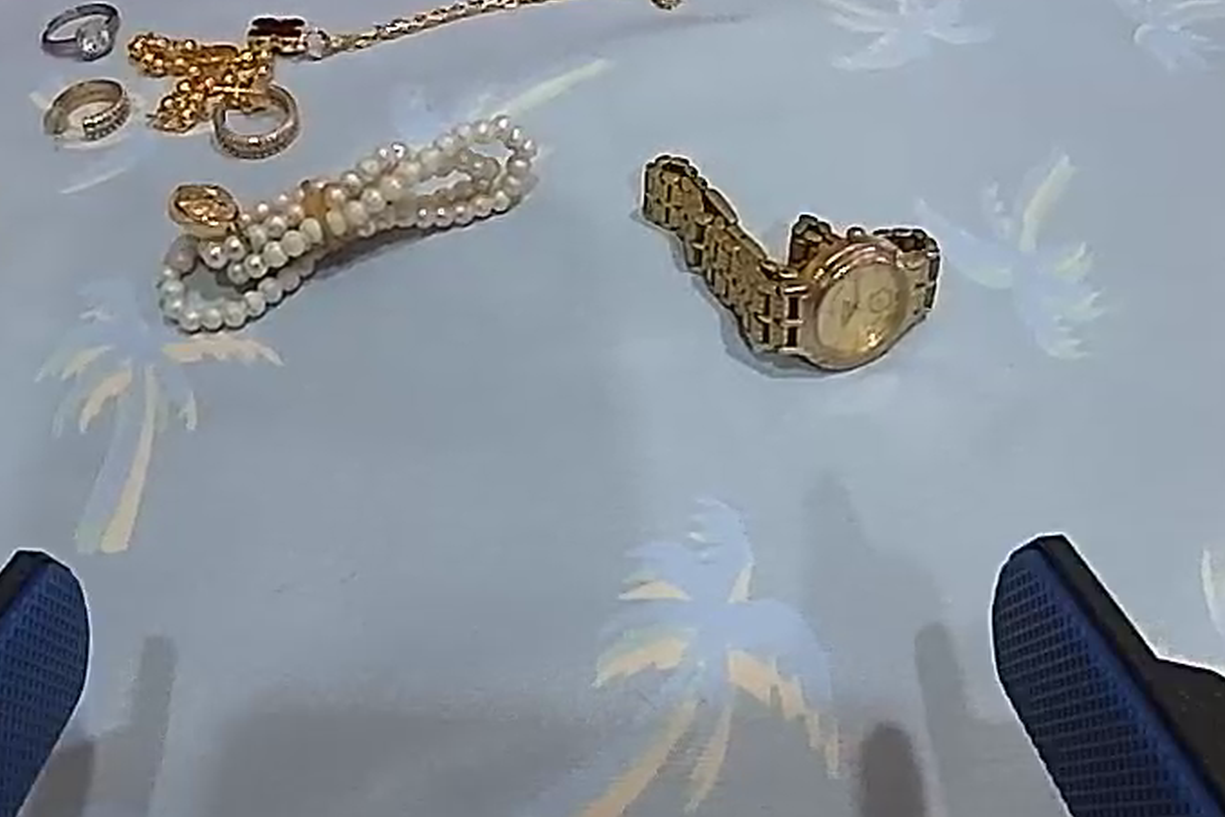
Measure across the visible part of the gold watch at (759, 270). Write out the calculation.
Real size ≈ 4.5 cm
Endpoints: (672, 244), (922, 320)
Size in the image = sqrt((922 - 672)^2 + (320 - 244)^2) = 261 px
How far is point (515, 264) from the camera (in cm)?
19.4
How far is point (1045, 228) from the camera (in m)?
0.20
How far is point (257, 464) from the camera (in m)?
0.16
